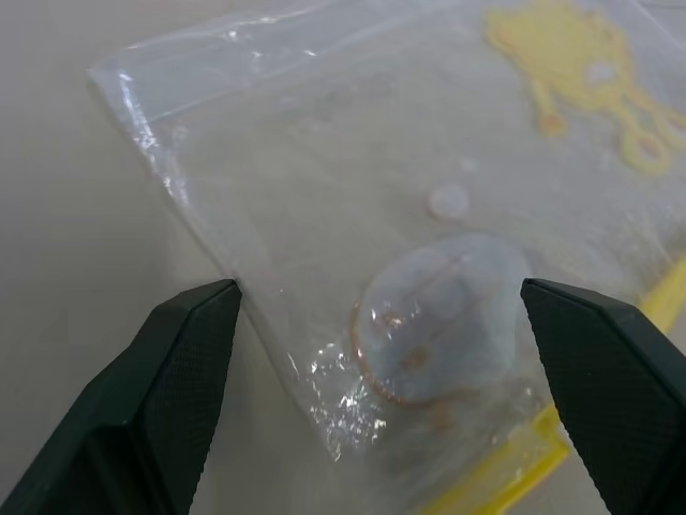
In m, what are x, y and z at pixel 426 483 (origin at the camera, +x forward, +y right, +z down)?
(0.096, 0.019, 0.051)

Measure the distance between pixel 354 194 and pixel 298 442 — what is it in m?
0.06

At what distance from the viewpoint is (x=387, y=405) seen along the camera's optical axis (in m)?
0.10

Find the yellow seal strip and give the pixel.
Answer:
(557, 446)

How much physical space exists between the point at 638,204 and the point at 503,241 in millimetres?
55

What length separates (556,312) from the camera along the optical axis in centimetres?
8.7

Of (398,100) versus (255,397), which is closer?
(255,397)

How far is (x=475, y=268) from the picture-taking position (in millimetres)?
113

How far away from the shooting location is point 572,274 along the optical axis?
0.421 feet

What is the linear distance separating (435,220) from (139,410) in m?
0.09

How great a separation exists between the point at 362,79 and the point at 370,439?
102mm

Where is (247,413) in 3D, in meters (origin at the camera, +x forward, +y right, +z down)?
(0.097, -0.021, 0.035)

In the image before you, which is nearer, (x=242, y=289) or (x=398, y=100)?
(x=242, y=289)

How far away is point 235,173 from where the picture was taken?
0.11 metres

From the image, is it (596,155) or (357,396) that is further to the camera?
(596,155)

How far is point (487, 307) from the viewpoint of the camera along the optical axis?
0.11 meters

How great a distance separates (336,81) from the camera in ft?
0.42

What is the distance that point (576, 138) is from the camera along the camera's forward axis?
0.14 meters
